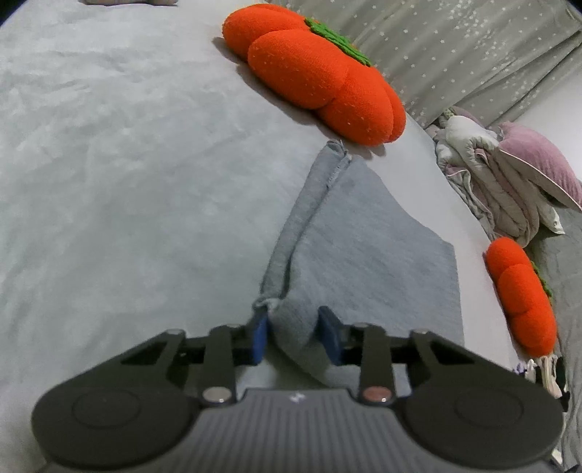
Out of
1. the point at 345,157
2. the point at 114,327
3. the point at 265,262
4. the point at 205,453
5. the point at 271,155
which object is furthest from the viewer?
the point at 345,157

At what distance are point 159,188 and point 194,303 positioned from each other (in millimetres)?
81

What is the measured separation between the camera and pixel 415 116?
196.7 centimetres

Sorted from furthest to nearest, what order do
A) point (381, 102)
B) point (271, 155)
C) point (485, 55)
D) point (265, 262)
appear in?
1. point (485, 55)
2. point (381, 102)
3. point (271, 155)
4. point (265, 262)

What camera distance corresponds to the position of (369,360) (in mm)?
76

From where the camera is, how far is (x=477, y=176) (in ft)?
2.639

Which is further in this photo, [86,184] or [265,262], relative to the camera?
[265,262]

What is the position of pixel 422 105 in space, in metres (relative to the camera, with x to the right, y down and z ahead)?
(1.057, -1.229, 1.883)

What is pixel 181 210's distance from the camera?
163 millimetres

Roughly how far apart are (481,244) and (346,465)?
34.08 inches

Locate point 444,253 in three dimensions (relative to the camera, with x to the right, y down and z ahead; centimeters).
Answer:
(20.5, 0.3, 34.1)

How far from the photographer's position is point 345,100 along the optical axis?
32.4 centimetres

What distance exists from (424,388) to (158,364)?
0.074 meters

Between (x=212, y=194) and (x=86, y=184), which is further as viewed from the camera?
(x=212, y=194)

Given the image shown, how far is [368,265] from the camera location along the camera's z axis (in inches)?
9.01

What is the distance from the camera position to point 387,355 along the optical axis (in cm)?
7.8

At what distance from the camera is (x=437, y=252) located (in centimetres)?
32.8

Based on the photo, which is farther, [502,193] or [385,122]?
[502,193]

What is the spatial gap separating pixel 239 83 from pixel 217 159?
16.5 centimetres

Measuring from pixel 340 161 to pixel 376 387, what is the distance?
275 millimetres

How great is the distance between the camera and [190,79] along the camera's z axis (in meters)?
0.239

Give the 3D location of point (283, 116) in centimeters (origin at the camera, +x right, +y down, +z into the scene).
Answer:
(-1.8, -16.8, 31.2)

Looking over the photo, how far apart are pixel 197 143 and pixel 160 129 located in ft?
0.113
